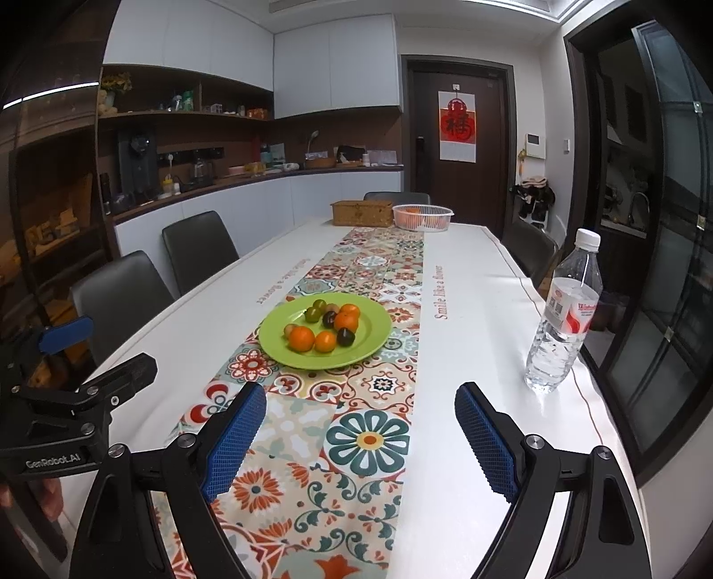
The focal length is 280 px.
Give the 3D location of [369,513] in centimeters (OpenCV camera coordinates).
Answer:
(0.8, 19.1, 20.2)

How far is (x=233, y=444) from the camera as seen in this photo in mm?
78

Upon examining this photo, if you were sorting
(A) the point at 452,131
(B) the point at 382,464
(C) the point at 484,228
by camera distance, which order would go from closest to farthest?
(B) the point at 382,464
(C) the point at 484,228
(A) the point at 452,131

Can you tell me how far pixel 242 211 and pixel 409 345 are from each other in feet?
4.846

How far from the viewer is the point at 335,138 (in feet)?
6.673

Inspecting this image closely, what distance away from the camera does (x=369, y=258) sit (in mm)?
778

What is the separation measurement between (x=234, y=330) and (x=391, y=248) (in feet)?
1.825

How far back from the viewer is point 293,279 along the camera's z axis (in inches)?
26.28

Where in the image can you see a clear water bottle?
(563,314)

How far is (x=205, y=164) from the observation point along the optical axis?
4.708 ft

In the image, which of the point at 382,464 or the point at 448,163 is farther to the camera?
the point at 448,163

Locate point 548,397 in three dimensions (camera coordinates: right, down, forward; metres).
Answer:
(0.262, 0.127, 0.303)

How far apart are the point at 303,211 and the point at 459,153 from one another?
147.1cm

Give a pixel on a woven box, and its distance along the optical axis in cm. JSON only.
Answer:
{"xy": [361, 213], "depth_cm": 112.1}

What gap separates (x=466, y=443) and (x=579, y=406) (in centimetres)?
19.0

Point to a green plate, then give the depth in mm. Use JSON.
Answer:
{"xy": [370, 339], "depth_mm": 422}

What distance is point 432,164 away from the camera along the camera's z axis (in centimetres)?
216.8

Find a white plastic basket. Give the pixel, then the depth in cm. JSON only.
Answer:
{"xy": [422, 216], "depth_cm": 101.5}

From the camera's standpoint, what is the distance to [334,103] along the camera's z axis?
1649 mm

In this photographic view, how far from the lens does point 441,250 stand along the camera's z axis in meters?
0.842

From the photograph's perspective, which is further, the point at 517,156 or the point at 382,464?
the point at 517,156
